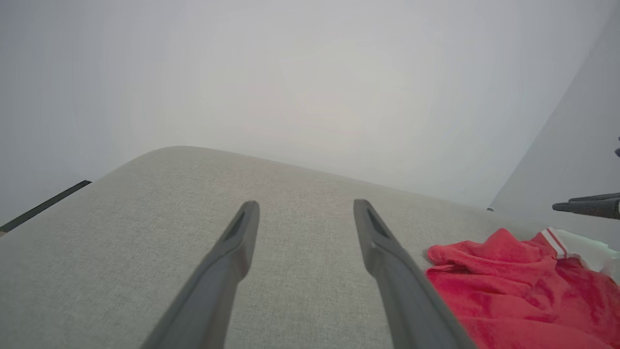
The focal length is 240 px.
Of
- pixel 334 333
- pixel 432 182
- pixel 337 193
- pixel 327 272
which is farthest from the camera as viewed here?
pixel 432 182

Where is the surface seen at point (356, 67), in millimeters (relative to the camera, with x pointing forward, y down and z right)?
(577, -245, 117)

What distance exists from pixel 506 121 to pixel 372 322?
65.5 centimetres

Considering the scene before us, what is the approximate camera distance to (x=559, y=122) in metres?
0.597

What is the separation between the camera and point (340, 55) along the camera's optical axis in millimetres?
567

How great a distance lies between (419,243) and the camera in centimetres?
33.2

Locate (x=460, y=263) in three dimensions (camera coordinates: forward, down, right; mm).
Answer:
(271, 111, 177)

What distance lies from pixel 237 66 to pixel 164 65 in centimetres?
19.7

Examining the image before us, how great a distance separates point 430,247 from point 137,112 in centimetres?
80.0

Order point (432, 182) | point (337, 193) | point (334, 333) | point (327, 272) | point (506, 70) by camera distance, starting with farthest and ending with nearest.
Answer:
1. point (432, 182)
2. point (506, 70)
3. point (337, 193)
4. point (327, 272)
5. point (334, 333)

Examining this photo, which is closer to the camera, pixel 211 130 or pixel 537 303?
pixel 537 303

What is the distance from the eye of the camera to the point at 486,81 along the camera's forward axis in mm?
568

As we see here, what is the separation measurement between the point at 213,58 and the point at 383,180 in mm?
568

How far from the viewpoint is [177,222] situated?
0.293m

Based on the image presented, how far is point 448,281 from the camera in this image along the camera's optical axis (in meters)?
0.265

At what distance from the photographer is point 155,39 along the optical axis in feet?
1.898

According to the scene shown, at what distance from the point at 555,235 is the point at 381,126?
1.339 feet

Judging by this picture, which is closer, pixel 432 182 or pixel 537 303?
pixel 537 303

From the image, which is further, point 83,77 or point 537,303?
point 83,77

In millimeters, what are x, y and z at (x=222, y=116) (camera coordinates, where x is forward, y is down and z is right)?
(662, -142, -237)

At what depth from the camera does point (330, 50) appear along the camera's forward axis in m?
0.563

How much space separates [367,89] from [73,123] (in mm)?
895

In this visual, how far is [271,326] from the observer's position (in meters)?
0.209
